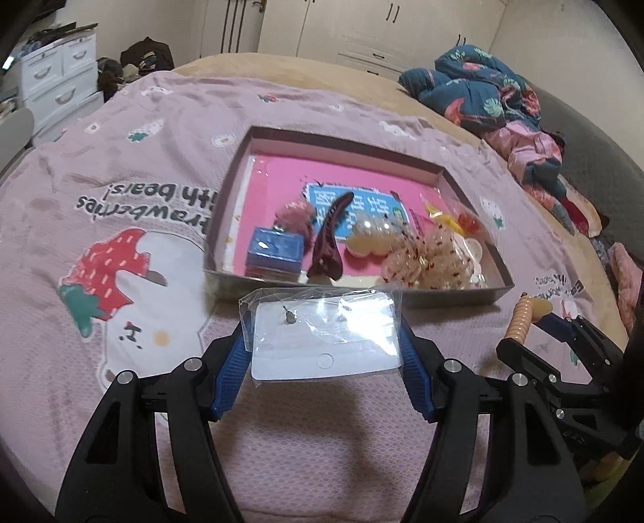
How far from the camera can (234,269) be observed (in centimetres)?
19.3

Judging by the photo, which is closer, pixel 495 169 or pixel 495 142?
pixel 495 169

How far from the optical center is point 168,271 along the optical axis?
173mm

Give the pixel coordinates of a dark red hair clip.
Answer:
(328,237)

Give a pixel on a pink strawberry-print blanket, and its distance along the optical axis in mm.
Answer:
(120,193), 204 mm

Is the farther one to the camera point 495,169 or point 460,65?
point 460,65

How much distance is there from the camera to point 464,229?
10.44 inches

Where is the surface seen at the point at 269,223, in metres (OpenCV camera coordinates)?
(-0.050, -0.032, 0.233)

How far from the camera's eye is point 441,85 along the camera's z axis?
88.9cm

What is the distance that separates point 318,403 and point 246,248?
139 mm

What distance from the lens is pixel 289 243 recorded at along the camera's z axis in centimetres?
19.1

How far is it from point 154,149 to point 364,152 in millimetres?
295

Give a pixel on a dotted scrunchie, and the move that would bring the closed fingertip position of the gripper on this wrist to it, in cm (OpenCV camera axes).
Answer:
(426, 257), offset (9.5, -3.4, 8.1)

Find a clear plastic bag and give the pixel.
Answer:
(326, 334)

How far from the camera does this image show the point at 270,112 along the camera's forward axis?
38.2 centimetres

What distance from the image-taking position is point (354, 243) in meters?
0.218

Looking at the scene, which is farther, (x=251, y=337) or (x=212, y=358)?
(x=251, y=337)

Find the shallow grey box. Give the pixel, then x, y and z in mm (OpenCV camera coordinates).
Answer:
(463, 296), at (130, 37, 200)

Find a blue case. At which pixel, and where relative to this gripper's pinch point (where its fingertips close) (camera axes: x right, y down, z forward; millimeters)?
[275, 249], offset (-35, -40, 54)

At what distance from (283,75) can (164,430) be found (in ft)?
3.164

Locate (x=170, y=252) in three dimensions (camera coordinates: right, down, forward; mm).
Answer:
(-129, -3, 184)

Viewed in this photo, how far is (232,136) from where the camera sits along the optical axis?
31.3 cm

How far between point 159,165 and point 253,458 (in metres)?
0.309
